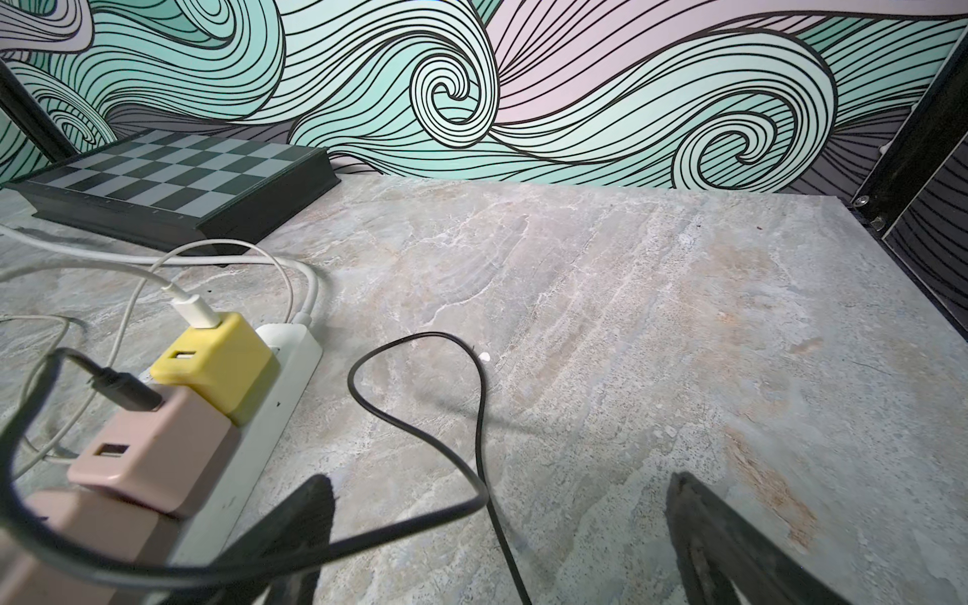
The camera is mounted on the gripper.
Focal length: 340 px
> Would a camera move just long enough to touch the pink charger at (x=152, y=449) be too short to touch the power strip?
yes
> Would a small leftward shift of the gripper, as seen by the wrist camera, take it toward or away from the power strip?
toward
> To slide the pink charger at (x=152, y=449) away from the centre of the photo, which side of it should I push, right or left?
right
